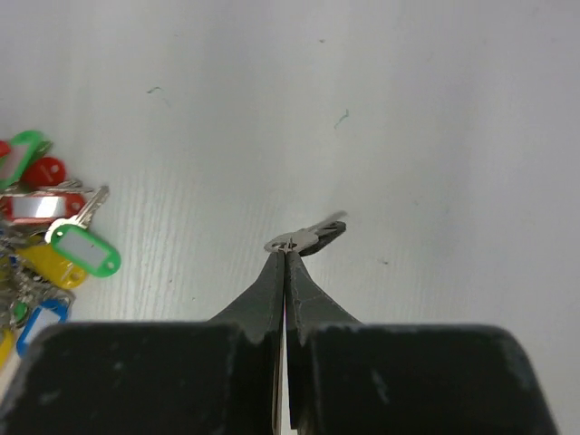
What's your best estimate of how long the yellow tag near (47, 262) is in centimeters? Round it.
4

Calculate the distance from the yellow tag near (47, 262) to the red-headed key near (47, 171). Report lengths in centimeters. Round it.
6

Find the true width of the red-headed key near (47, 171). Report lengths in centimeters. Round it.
2

